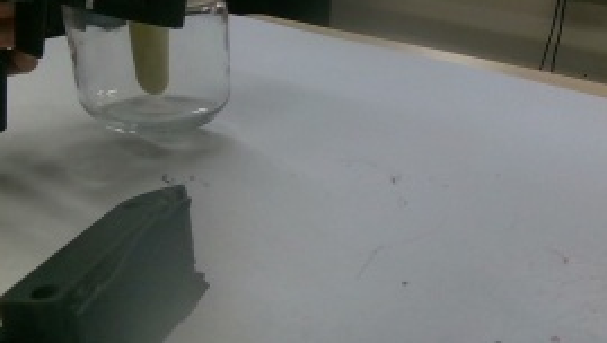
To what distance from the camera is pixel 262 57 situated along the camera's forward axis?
1.620 ft

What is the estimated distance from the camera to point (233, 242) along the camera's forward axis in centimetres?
23.9

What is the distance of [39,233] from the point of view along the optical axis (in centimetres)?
25.5

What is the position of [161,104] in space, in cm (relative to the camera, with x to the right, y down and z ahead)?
(-7.8, -3.7, 28.7)

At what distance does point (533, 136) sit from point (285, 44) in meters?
0.299

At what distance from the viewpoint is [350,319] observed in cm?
19.2

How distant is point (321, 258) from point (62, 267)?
0.533 ft

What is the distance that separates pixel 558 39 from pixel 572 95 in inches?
44.60

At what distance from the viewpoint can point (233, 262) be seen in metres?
0.226

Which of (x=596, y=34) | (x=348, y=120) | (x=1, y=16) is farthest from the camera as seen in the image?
(x=596, y=34)

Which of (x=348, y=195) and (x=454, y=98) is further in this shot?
(x=454, y=98)

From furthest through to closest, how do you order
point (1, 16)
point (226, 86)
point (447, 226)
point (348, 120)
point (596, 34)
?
1. point (596, 34)
2. point (348, 120)
3. point (226, 86)
4. point (1, 16)
5. point (447, 226)

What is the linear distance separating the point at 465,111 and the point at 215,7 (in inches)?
7.73

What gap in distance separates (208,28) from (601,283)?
233mm

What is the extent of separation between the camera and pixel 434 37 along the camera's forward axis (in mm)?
1571

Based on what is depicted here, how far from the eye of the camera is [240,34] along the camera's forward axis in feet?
1.866

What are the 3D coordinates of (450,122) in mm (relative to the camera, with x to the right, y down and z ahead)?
(107, -35, 347)

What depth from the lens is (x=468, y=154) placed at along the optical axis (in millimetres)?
303

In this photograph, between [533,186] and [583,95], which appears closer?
[533,186]

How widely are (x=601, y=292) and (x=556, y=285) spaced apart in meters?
0.019

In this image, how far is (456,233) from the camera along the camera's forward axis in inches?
9.21

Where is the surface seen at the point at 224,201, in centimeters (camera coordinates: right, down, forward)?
(-4.1, 1.6, 27.1)

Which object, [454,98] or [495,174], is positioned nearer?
[495,174]
